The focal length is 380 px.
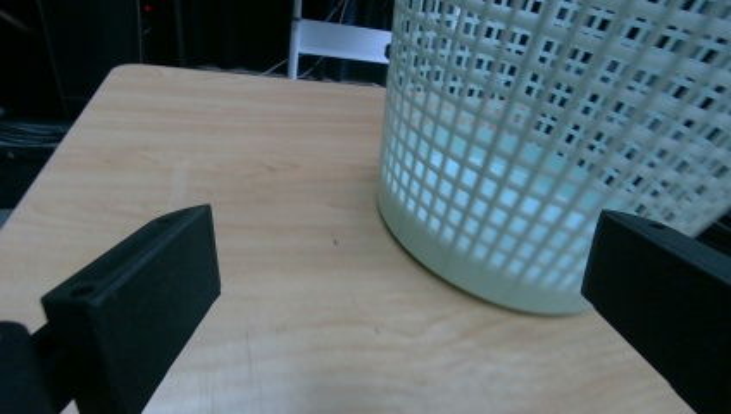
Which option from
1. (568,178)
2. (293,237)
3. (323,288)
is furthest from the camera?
(293,237)

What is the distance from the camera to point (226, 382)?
155 millimetres

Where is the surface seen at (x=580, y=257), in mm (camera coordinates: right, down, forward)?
(104, 25, 181)

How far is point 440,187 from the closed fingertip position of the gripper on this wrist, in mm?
87

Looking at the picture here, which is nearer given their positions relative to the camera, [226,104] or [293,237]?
[293,237]

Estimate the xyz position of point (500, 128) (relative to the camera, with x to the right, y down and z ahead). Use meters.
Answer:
(0.058, -0.034, 0.159)

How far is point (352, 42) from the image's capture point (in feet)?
5.50

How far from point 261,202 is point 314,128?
0.422 feet

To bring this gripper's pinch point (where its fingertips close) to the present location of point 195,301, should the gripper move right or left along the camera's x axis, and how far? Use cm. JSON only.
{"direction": "left", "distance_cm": 4.6}

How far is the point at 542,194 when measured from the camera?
16.6 centimetres

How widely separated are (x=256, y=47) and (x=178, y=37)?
2.237 feet

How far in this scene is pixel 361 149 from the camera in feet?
1.12

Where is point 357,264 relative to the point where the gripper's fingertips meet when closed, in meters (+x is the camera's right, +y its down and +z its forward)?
(-0.014, 0.027, 0.110)

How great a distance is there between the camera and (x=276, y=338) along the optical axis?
17.5cm

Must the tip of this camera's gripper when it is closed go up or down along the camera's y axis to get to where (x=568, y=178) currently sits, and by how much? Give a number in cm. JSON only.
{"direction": "up", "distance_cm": 2.0}

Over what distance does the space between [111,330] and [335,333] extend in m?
0.14

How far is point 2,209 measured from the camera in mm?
941

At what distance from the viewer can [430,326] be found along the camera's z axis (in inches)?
7.77

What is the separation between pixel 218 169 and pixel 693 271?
267 mm

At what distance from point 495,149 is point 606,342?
0.14 meters

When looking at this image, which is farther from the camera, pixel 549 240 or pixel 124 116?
pixel 124 116

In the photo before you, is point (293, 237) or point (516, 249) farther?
point (293, 237)

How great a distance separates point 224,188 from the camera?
0.26 metres

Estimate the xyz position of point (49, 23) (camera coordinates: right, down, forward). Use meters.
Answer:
(-0.847, -0.493, 0.996)

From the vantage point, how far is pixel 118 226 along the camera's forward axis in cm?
21.0

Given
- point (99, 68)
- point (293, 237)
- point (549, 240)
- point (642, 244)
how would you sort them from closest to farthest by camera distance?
1. point (642, 244)
2. point (549, 240)
3. point (293, 237)
4. point (99, 68)

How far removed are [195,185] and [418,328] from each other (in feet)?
0.56
